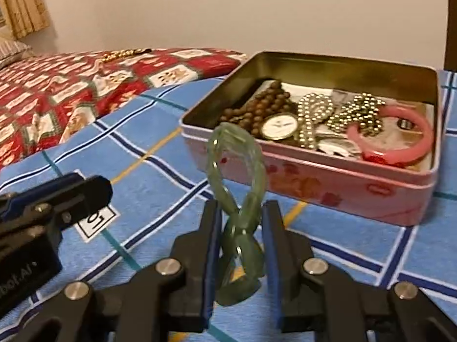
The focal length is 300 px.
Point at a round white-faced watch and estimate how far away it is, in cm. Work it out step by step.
Pixel: (277, 128)
Opposite edges: (260, 131), (298, 122)
Size in the image = sqrt((298 - 260)**2 + (131 - 122)**2) = 39 px
Physical size ~ 3.3 cm
Distance from the camera = focal length * physical size / size in the image = 300 * 3.3 / 39 = 25.4 cm
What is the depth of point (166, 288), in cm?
7.0
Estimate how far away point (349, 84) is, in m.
0.29
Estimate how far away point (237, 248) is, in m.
0.11
